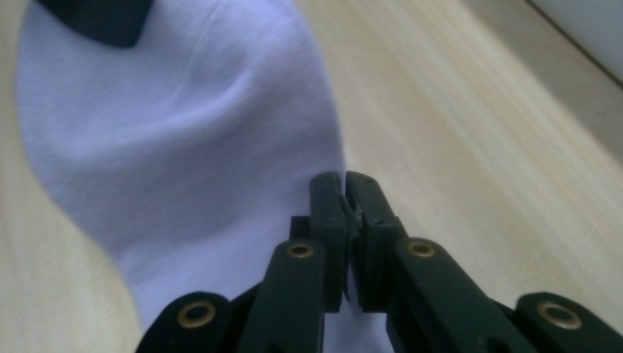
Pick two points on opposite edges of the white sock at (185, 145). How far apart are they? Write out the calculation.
Actual size: about 10.8 cm
Opposite edges: (37, 175), (335, 116)
Apparent size = sqrt((335 - 37)^2 + (175 - 116)^2) = 304 px
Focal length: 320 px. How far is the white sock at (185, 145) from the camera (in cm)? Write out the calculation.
Distance from the camera = focal length * actual size / apparent size = 320 * 10.8 / 304 = 11.4 cm
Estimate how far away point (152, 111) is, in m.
0.127
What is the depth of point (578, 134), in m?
0.136
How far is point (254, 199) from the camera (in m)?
0.106
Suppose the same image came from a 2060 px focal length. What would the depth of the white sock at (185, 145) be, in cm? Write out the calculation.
Distance from the camera = focal length * actual size / apparent size = 2060 * 10.8 / 304 = 73.2 cm
